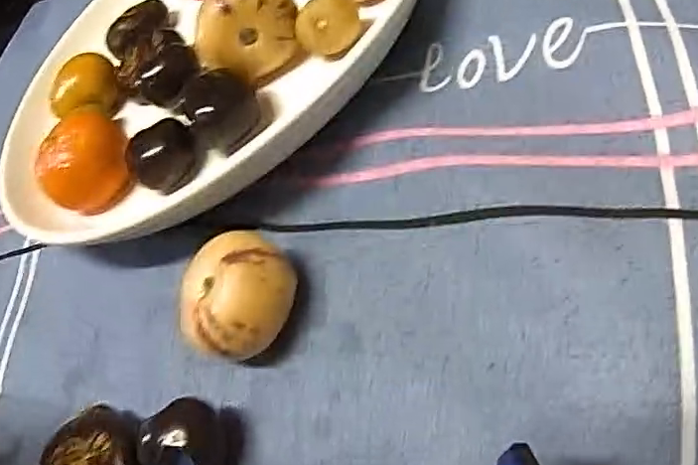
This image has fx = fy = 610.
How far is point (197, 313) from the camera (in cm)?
18.5
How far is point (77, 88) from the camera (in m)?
0.28
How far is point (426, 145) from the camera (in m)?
0.20
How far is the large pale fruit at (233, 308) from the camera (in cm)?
19.1
